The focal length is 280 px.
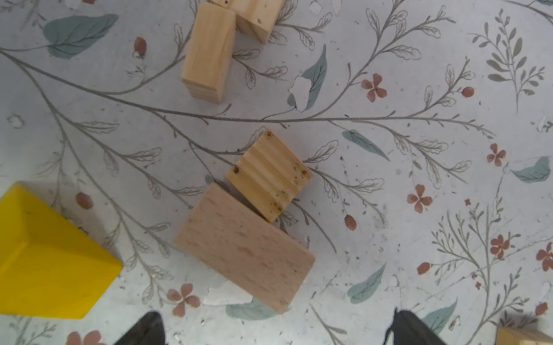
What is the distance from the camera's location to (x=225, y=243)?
0.13m

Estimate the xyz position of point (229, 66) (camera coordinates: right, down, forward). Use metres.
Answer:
(-0.023, -0.048, 0.134)

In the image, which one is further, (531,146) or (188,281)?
(531,146)

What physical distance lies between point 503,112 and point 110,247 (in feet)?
0.73

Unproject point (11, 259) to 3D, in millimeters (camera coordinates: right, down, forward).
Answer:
(-93, 28, 100)

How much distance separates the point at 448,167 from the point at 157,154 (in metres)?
0.16

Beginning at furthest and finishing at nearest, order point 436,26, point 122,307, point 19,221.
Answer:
point 436,26
point 122,307
point 19,221

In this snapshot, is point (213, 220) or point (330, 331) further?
point (330, 331)

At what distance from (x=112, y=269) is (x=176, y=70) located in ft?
0.30

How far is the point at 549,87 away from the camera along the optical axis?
16.8cm

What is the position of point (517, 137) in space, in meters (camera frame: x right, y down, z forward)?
(0.144, -0.020, 0.165)

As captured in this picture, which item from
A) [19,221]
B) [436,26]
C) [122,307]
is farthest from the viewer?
[436,26]

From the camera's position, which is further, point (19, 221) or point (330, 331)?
point (330, 331)

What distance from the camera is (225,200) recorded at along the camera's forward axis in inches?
4.94

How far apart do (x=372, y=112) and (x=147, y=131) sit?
0.377 ft

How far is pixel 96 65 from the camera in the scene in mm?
131

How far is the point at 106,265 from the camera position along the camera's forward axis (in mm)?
126

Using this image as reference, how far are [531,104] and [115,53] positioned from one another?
23.1 cm

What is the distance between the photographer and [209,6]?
0.11m

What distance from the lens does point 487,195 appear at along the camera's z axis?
0.16 metres

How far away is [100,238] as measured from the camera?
0.13 metres

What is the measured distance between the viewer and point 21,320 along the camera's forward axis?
12.8 centimetres

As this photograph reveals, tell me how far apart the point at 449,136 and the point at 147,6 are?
0.559ft
